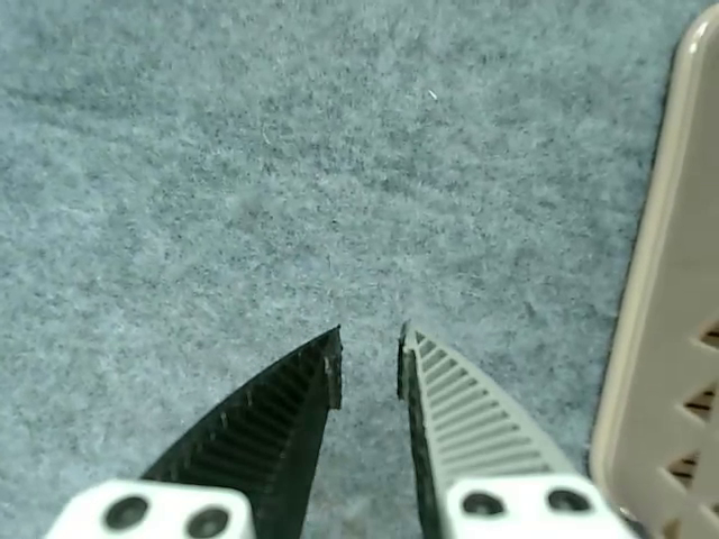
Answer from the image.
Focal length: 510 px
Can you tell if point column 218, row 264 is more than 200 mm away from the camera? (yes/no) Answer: no
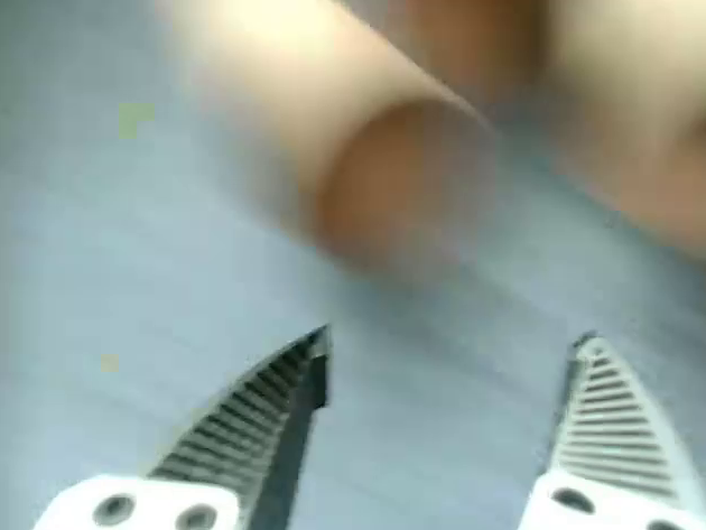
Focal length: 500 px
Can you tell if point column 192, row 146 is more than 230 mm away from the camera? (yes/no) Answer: yes
